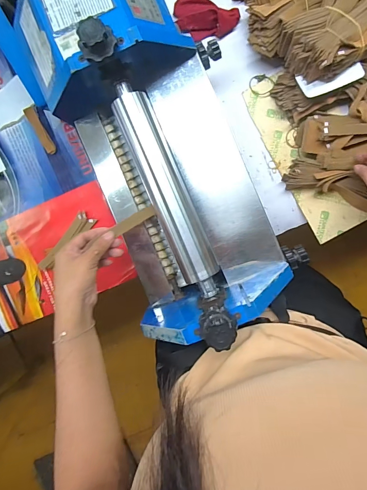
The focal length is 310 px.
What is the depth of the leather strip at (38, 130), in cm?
60.2
